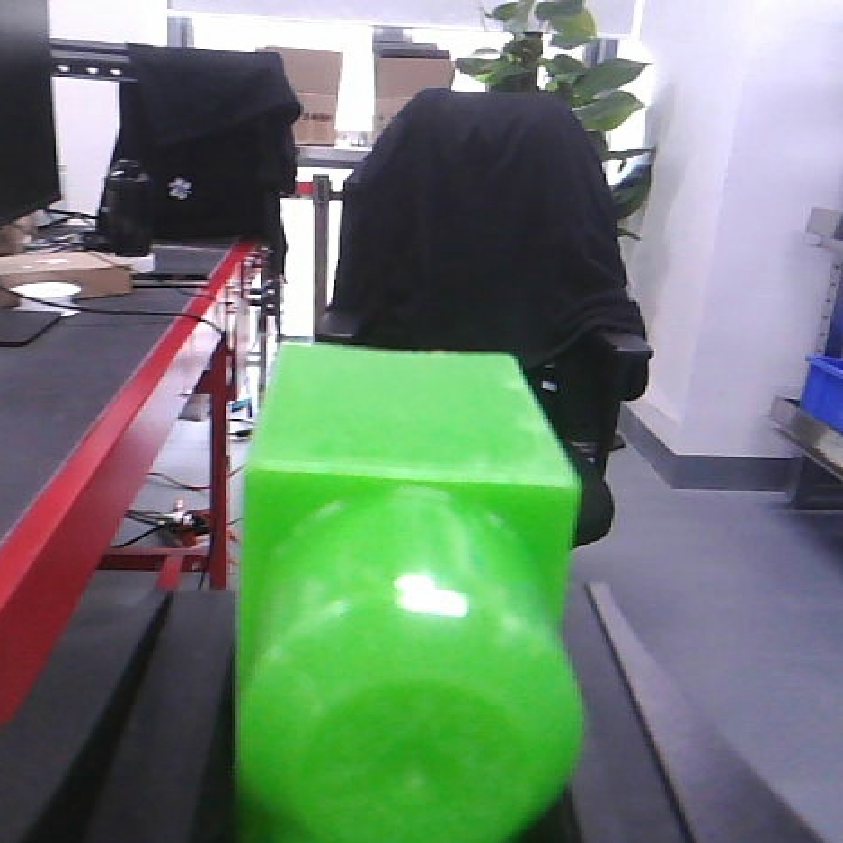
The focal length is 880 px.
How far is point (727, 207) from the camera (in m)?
2.491
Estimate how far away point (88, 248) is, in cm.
178.9
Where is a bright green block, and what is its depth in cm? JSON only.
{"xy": [412, 710], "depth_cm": 7.3}
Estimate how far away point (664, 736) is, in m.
0.084
